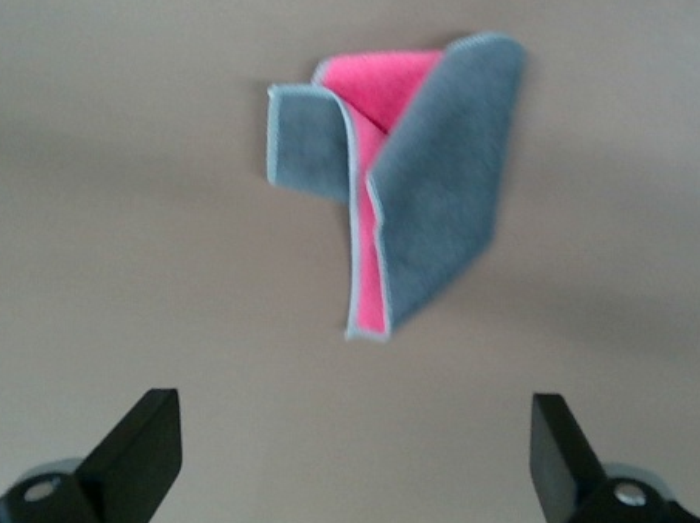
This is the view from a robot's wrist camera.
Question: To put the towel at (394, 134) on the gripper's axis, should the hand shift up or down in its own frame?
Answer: Up.

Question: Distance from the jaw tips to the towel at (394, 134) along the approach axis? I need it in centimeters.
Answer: Roughly 22.0 centimeters.

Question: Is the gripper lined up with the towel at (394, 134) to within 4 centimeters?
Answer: Nope.

